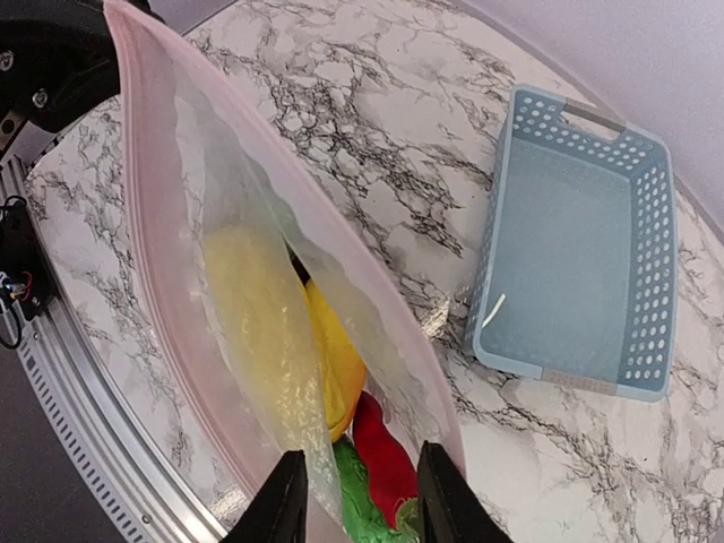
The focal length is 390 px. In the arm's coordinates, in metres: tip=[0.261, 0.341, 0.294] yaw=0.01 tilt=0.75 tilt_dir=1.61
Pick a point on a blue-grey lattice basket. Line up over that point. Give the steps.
Blue-grey lattice basket: pixel (579, 255)
Spot straight below the gripper: (365, 404)
Error right in the image ≈ 0.246 m
Error up in the image ≈ 0.147 m
Image right, in the arm's axes = (cos(yaw), sin(yaw)) = (cos(0.01), sin(0.01)) = (1.000, 0.010)
Image up, in the arm's axes = (-sin(yaw), cos(yaw)) = (-0.010, 1.000)
Move = error right × image right + error up × image up = 0.246 × (1.000, 0.010) + 0.147 × (-0.010, 1.000) = (0.245, 0.149) m
Goal = tip + move = (0.261, 0.341) + (0.245, 0.149) = (0.506, 0.490) m
Distance to move = √(0.245² + 0.149²) = 0.287 m
Already lined up (within 0.02 m)? 0.287 ≥ 0.02, so no
